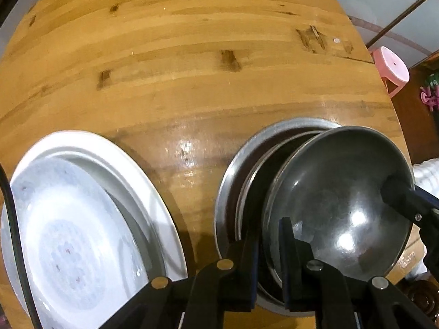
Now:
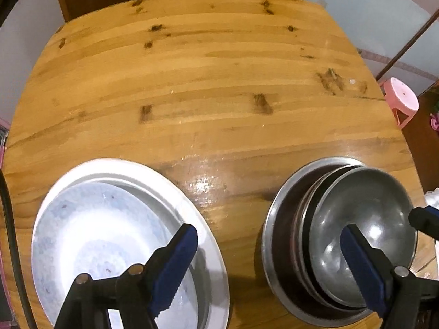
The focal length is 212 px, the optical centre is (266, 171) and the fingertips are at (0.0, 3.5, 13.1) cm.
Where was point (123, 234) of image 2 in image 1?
[78, 211]
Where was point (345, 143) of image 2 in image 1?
[325, 104]
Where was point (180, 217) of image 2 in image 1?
[130, 188]
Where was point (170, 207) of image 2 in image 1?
[121, 177]
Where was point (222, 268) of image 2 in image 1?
[177, 243]
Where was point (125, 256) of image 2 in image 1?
[81, 235]
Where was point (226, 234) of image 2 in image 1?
[183, 205]
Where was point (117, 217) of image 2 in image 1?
[71, 193]
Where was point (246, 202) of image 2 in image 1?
[206, 169]
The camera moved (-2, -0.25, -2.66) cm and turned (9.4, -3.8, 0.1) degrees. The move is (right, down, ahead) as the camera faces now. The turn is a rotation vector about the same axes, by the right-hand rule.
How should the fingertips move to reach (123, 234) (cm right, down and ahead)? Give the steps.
In image 1: (78, 211)
Lens distortion: too large to triangulate
Depth by eye ~ 14.9 cm
Right of the camera ~ -12.6 cm
Down from the camera ~ 5.5 cm
Offset = (right, down, depth) - fingertips = (-12.6, 5.5, 14.9) - (0.0, 3.5, 13.1) = (-12.6, 2.0, 1.8) cm
Would closing now pinch that exact spot? no
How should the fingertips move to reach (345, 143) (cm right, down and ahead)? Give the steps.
In image 1: (325, 104)
Lens distortion: small
Without the rotation = (325, 104) rotated by (-9.4, 3.8, -0.1) degrees = (338, 140)
Parallax in x = 338 - 345 = -7 px, too small to triangulate
Depth by eye ~ 25.9 cm
Right of the camera ~ 10.2 cm
Down from the camera ~ -3.7 cm
Offset = (right, down, depth) - fingertips = (10.2, -3.7, 25.9) - (0.0, 3.5, 13.1) = (10.2, -7.2, 12.8) cm
Would closing now pinch that exact spot? no
